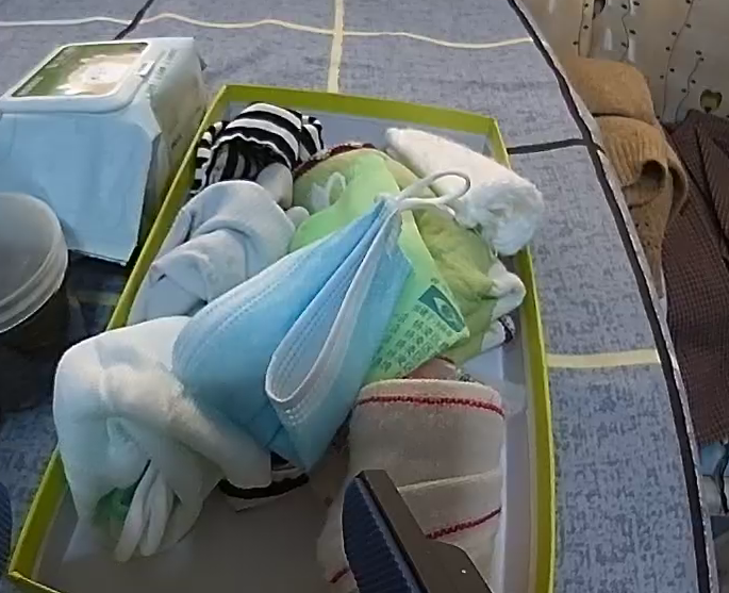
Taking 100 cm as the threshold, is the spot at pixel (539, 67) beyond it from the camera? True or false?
False.
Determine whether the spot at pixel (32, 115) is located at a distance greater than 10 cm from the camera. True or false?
True.
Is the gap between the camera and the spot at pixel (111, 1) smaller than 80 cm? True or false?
True.
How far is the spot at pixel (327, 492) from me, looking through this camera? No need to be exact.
Looks like 20 cm.
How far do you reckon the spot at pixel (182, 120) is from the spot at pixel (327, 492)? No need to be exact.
~20 cm
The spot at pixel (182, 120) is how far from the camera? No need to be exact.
Approximately 31 cm.
